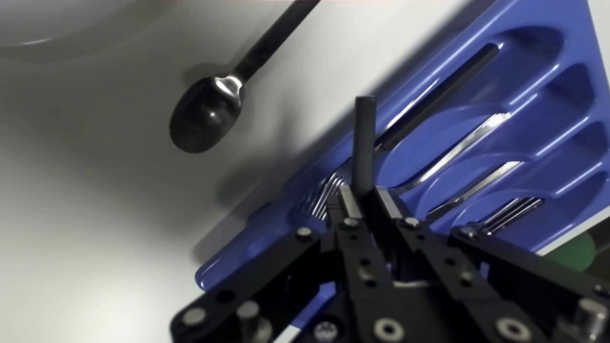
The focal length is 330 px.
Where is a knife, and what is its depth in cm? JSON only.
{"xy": [364, 140], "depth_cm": 16.3}
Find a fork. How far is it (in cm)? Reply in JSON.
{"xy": [439, 97], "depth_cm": 25.8}
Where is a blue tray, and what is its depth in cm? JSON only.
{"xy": [574, 33], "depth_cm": 21.3}
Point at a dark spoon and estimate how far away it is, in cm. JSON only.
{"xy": [207, 115], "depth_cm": 22.2}
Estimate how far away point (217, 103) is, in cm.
22.1
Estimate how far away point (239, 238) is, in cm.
26.1
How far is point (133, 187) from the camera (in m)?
0.26
